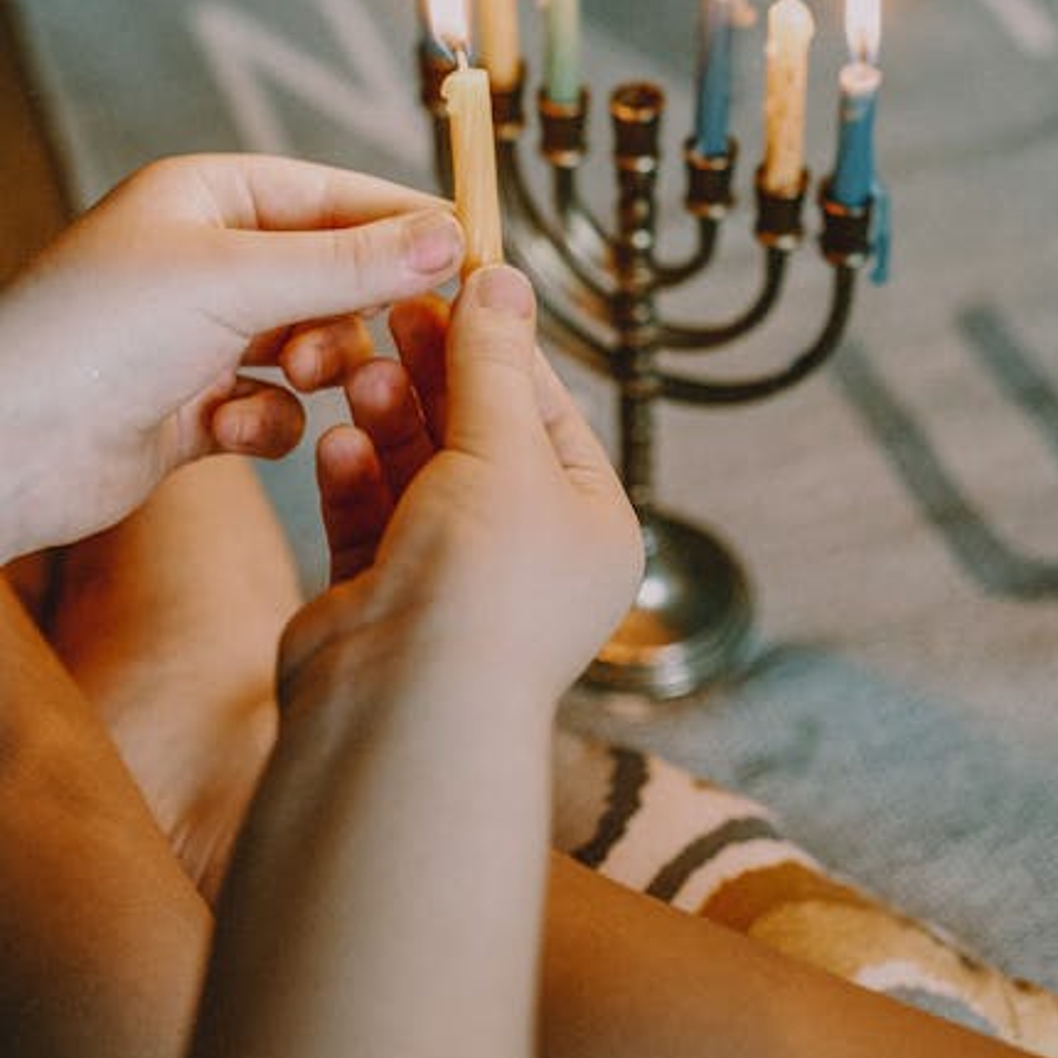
(1) Which is the far one, the menorah stem @ (x=675, y=547) or the candle @ (x=461, y=82)? Reply in plain English.
Solution: Between the menorah stem @ (x=675, y=547) and the candle @ (x=461, y=82), the more distant from the lens is the menorah stem.
(2) How long is the menorah stem @ (x=675, y=547)? Answer in centimetres. A rough figure will do. Reply in plain English.
Solution: The longest measurement of the menorah stem @ (x=675, y=547) is around 16 cm.
